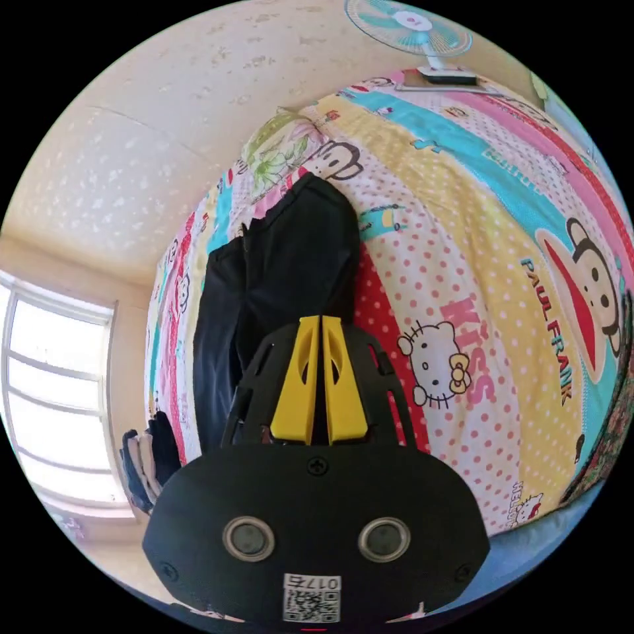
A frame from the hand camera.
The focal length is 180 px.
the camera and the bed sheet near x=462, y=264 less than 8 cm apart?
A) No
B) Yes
A) No
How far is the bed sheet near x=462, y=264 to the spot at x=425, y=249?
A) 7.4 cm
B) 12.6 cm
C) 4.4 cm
C) 4.4 cm
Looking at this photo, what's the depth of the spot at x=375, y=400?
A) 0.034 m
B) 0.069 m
B) 0.069 m
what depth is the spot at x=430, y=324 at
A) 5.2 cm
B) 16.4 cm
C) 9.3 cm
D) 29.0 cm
B) 16.4 cm
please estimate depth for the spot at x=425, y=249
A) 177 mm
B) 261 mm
A) 177 mm
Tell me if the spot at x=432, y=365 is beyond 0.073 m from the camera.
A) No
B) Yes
B) Yes
